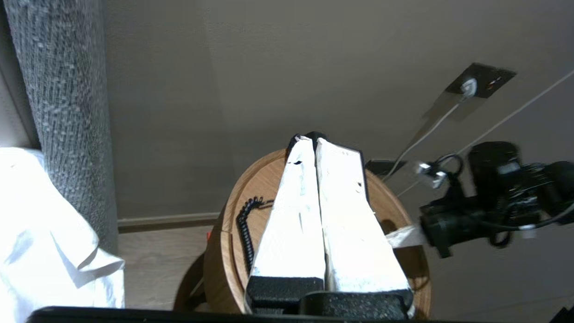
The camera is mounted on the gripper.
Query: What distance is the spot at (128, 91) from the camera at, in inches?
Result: 18.9 in.
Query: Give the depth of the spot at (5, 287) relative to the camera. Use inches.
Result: 9.8 in.
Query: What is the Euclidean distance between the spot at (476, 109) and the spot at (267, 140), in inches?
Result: 24.4 in.
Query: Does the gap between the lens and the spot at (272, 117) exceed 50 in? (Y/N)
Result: N.
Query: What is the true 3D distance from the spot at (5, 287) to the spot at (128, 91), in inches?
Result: 12.5 in.
